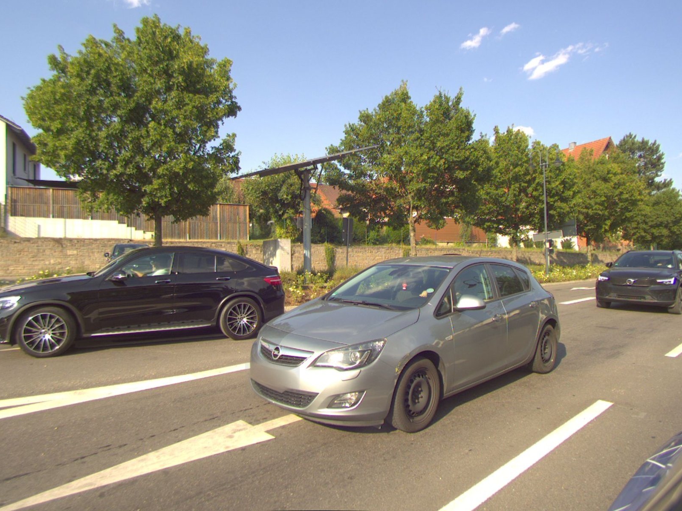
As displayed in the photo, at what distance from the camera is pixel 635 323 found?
9.19 metres

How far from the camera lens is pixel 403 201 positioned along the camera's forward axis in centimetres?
1983

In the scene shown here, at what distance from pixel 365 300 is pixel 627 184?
3152cm

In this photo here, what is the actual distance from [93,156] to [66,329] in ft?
23.9

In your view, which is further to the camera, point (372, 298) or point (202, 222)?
point (202, 222)

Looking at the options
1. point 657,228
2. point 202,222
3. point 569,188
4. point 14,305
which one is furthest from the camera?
point 657,228

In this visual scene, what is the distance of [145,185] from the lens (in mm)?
10853

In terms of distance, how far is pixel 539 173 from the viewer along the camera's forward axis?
23.8 meters

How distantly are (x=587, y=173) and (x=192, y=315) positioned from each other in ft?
101

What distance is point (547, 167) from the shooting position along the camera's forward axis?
919 inches

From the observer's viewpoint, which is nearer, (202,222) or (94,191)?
(94,191)

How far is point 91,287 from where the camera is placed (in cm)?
613

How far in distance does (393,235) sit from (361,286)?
2984 cm

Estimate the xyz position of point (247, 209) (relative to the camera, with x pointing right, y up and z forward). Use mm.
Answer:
(-6664, 3187, 29848)

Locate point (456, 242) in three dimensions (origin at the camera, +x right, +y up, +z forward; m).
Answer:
(10.71, 1.17, 39.94)

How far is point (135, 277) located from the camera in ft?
21.1

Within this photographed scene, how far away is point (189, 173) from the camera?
11.1m

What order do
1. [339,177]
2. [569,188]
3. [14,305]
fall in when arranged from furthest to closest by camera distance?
[569,188]
[339,177]
[14,305]

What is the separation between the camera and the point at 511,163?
78.6 feet

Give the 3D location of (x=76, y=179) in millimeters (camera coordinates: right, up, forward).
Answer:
(-7677, 2124, 11913)

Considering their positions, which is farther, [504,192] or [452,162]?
[504,192]

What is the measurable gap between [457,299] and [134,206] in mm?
11916

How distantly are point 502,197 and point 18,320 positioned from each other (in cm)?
2312
